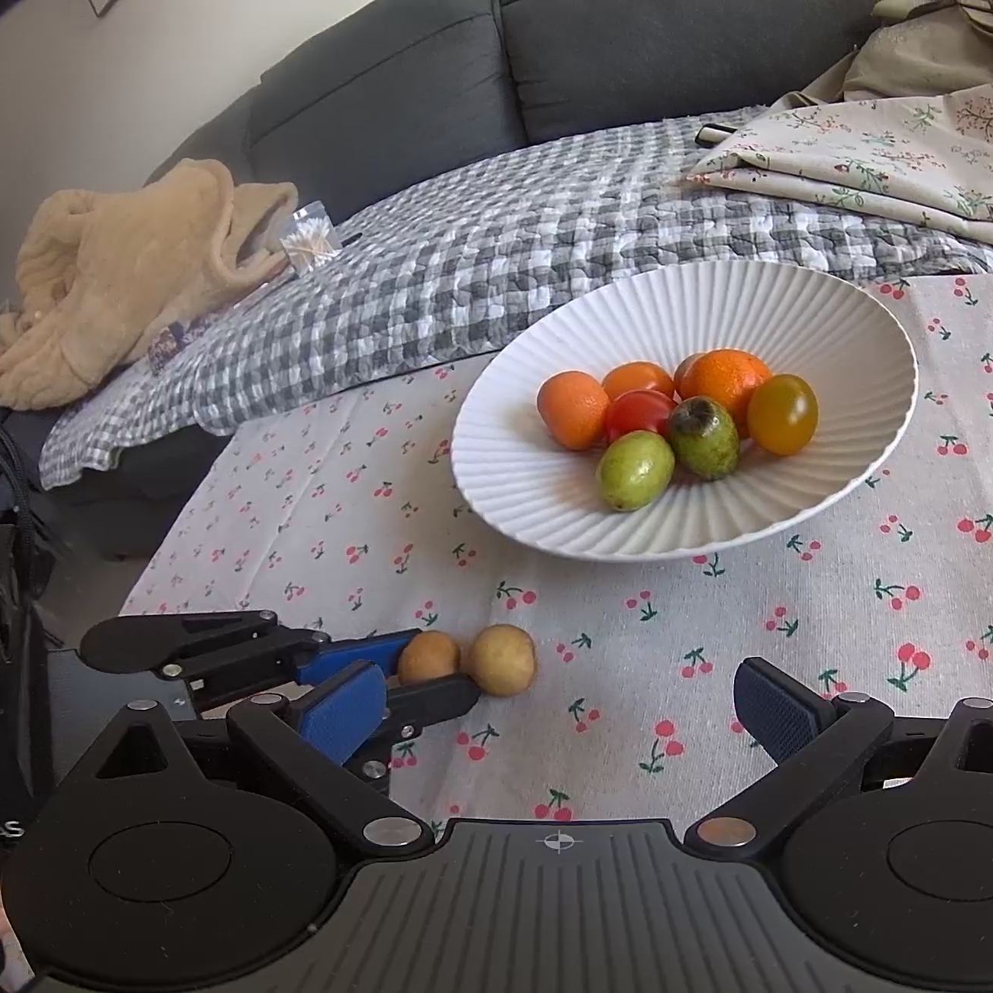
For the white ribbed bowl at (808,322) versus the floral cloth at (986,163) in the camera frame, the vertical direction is down.
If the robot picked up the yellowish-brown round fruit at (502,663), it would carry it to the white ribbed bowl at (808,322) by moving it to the right in the frame.
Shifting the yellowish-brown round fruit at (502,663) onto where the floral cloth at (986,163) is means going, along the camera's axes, 34 centimeters to the right, 33 centimeters up and 7 centimeters forward.
